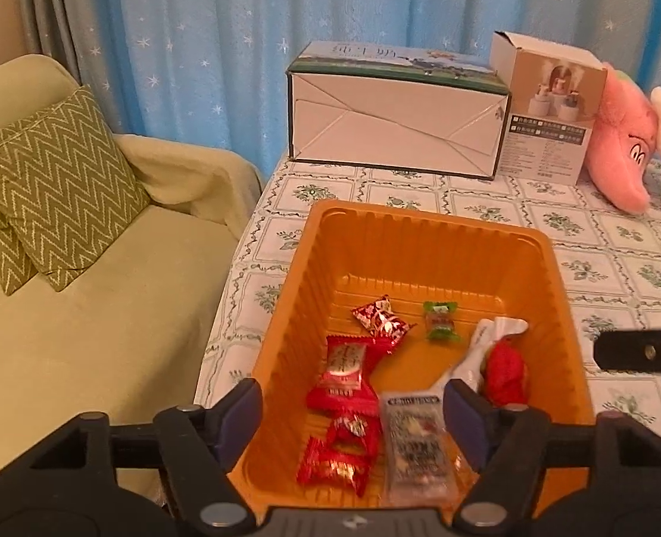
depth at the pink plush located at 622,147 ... 0.51 metres
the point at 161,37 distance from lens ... 0.97 metres
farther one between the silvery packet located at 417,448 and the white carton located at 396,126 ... the white carton
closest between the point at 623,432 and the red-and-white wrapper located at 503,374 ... the point at 623,432
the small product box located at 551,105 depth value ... 0.50 metres
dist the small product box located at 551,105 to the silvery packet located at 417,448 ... 0.46 metres
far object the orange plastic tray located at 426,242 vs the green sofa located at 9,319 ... the green sofa
